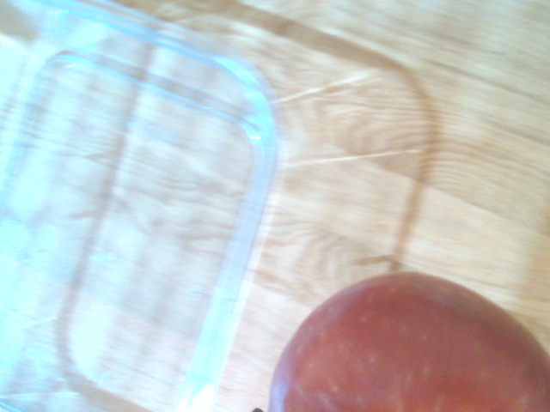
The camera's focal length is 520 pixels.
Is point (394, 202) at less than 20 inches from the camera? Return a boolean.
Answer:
true
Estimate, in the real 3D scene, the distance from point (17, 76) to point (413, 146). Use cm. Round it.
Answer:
about 25 centimeters
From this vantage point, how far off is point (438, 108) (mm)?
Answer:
about 306 millimeters
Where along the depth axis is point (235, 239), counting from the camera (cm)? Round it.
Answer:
about 32 centimeters
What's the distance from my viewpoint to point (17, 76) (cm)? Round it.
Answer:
about 33 centimeters
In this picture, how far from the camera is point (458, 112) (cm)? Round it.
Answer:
about 31 centimeters
